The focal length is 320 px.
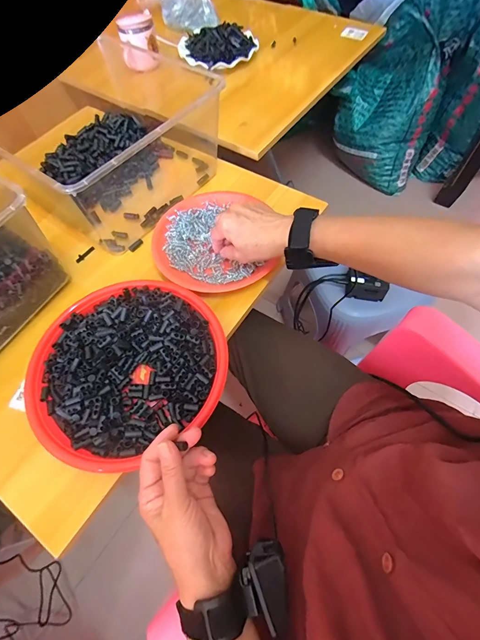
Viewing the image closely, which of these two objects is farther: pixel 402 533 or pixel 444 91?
pixel 444 91

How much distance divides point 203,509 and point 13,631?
0.723 metres

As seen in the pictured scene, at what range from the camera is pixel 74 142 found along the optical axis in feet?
1.911

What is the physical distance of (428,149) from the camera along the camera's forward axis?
49.10 inches

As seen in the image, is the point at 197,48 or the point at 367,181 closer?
the point at 197,48

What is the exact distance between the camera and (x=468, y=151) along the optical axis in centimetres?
113.1

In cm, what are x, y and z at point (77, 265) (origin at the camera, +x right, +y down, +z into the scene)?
(-25.5, -8.4, 49.7)

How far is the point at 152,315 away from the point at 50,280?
0.160 m

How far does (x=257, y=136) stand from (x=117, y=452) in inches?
57.29

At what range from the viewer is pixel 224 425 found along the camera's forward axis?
0.521 m

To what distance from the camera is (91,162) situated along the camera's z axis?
1.891 feet

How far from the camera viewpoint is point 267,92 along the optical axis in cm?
124.6

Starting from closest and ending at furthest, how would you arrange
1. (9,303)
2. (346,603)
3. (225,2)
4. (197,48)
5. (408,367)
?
(346,603), (9,303), (408,367), (197,48), (225,2)

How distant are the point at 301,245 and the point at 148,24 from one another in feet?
2.391

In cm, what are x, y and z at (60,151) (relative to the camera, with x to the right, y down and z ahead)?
(-32.2, -29.9, 57.5)

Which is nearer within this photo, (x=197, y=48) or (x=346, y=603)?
(x=346, y=603)

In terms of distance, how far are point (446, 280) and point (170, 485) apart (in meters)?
0.315

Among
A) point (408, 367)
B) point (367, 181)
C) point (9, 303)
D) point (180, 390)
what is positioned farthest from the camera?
point (367, 181)

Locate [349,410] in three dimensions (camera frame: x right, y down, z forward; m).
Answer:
(0.154, 0.128, 0.438)

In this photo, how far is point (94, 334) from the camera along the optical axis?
40.0cm

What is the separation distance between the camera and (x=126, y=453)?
33.9 cm

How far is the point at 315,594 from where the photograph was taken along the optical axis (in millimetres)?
243

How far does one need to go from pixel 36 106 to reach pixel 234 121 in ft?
2.641
